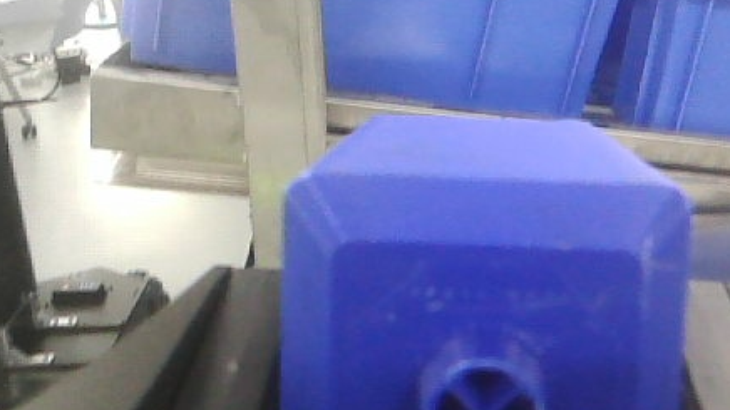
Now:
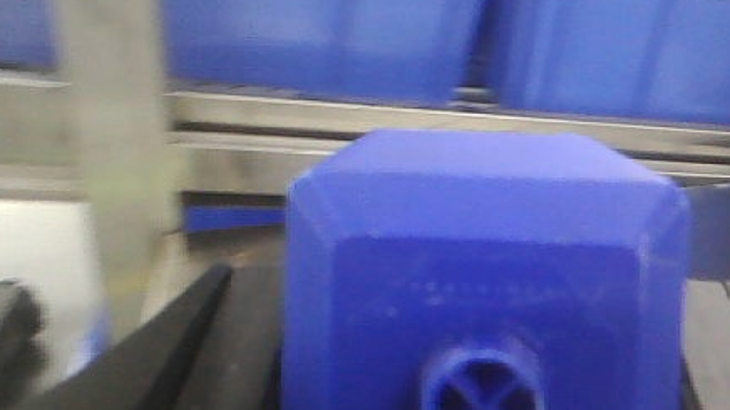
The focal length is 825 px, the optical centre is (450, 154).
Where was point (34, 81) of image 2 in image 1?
[207, 85]
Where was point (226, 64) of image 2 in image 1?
[369, 76]
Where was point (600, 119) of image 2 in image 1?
[726, 140]
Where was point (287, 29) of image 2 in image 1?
[426, 44]
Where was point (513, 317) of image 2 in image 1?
moved
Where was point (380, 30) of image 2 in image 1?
[513, 48]
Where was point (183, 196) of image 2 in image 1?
hidden
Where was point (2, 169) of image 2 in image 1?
[171, 164]
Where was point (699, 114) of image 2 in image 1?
out of view
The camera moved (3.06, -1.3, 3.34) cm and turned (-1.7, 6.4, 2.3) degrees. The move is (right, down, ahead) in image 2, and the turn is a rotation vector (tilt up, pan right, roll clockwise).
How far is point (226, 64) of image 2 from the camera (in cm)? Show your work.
In image 1: (369, 76)
Lens distortion: small
Corrected for the turn = (369, 76) rotated by (1.7, -6.4, -2.3) degrees = (270, 55)
Shift in x = 270 - 226 = 44 px
Pixels from centre = 270 - 450 = -180 px
Depth = (focal length * move right - pixels from centre * move ahead) / shift = (825 * 3.06 - (-180) * 3.34) / 44 = (2524.5 - (-601.2)) / 44 = 3125.7 / 44 = 71.0 cm
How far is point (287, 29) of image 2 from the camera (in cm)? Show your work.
In image 1: (426, 44)
Lens distortion: small
Corrected for the turn = (426, 44) rotated by (1.7, -6.4, -2.3) degrees = (328, 21)
Shift in x = 328 - 287 = 41 px
Pixels from centre = 328 - 450 = -122 px
Depth = (focal length * move right - pixels from centre * move ahead) / shift = (825 * 3.06 - (-122) * 3.34) / 41 = (2524.5 - (-407.48)) / 41 = 2931.98 / 41 = 71.5 cm
